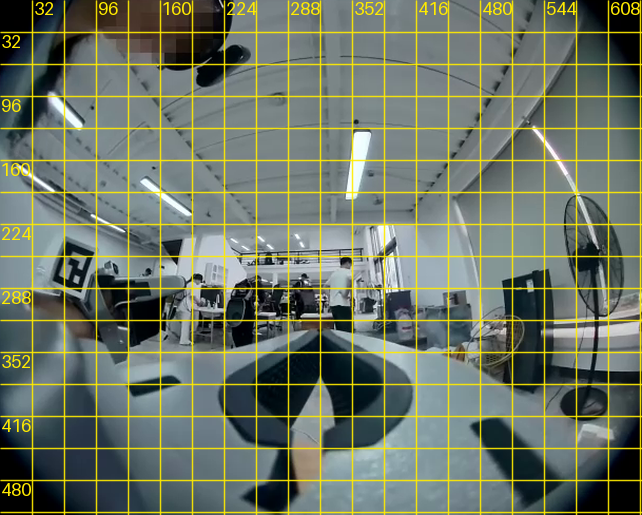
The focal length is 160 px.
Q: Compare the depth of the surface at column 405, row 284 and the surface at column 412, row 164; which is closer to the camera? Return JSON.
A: {"result": "surface at column 412, row 164"}
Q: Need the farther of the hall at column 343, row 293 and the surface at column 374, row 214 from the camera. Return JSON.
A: {"result": "surface at column 374, row 214"}
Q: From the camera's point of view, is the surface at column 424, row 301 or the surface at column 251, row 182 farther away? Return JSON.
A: {"result": "surface at column 424, row 301"}
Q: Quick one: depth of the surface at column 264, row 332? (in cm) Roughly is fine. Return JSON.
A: {"result_cm": 309}
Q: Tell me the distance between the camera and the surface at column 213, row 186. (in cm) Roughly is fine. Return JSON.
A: {"result_cm": 216}
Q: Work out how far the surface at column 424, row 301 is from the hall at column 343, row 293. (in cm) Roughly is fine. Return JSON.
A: {"result_cm": 219}
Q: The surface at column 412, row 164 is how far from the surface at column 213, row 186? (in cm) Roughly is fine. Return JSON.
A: {"result_cm": 318}
